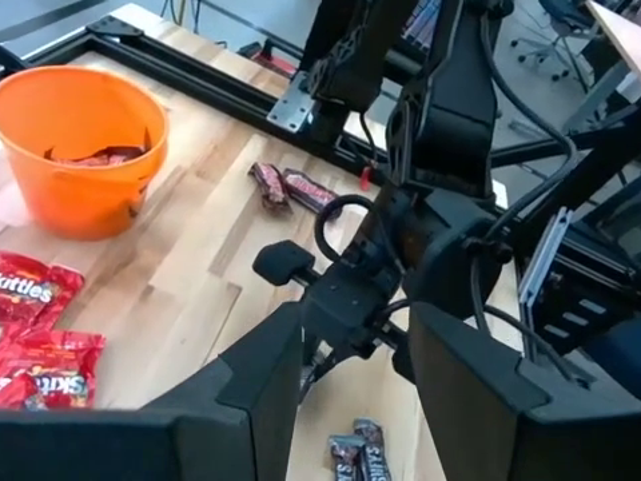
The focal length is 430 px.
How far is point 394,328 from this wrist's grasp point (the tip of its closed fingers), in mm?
277

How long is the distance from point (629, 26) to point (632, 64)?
3.047ft

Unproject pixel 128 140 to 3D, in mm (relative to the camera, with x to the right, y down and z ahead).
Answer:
(-212, -110, 475)

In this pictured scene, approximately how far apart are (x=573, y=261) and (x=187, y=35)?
76.1 cm

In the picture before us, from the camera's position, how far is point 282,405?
79mm

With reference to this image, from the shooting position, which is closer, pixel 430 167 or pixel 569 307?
pixel 430 167

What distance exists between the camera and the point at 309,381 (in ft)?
1.338

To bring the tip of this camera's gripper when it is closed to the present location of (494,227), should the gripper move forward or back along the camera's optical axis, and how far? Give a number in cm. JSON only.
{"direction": "forward", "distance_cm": 16.4}

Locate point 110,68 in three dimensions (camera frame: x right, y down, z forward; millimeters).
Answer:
(-306, -249, 624)

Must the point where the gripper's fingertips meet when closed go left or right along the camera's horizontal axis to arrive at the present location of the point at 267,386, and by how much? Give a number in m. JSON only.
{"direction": "left", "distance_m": 0.017}

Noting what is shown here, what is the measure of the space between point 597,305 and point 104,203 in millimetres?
745

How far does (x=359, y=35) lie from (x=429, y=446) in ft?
1.551

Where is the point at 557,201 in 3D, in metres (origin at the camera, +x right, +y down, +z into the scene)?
(0.342, -0.057, 0.625)

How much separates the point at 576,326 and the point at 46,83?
2.772 feet

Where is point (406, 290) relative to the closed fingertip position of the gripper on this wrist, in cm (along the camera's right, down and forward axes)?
(4.8, 1.3, 17.8)

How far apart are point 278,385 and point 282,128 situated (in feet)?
2.028

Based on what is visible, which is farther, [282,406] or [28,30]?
[28,30]

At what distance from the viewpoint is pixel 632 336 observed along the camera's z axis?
114.3cm

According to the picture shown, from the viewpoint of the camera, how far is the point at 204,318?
0.429 metres

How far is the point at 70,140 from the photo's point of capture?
1.504ft

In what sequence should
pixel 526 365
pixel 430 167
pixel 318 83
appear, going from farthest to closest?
1. pixel 318 83
2. pixel 430 167
3. pixel 526 365

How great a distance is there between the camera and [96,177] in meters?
0.358

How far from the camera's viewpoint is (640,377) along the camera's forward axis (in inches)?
43.50

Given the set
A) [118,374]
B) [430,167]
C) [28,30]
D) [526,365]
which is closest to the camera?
[526,365]

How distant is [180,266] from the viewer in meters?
0.456

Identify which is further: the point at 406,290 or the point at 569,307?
the point at 569,307

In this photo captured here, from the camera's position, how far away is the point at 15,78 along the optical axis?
0.386m
